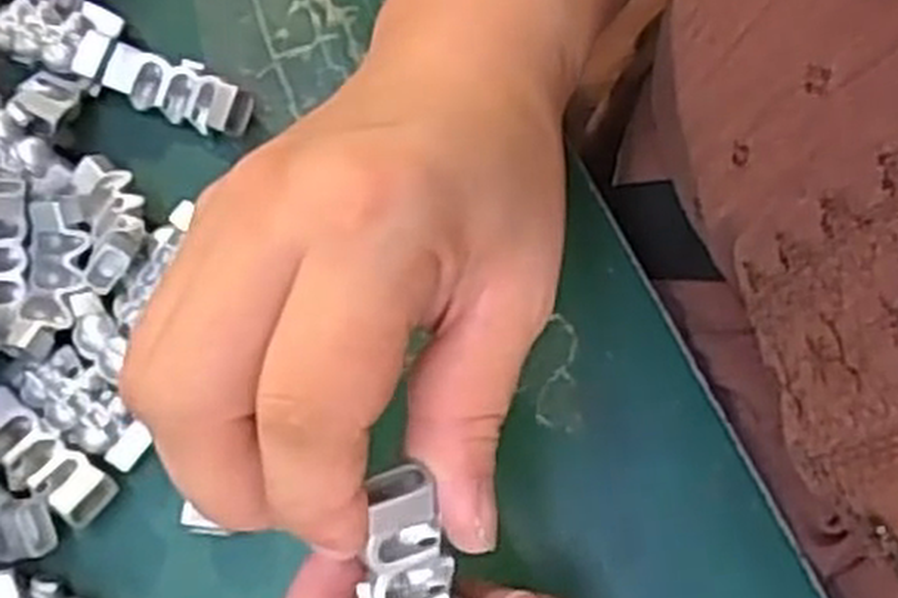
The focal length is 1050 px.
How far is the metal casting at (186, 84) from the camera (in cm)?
33.5
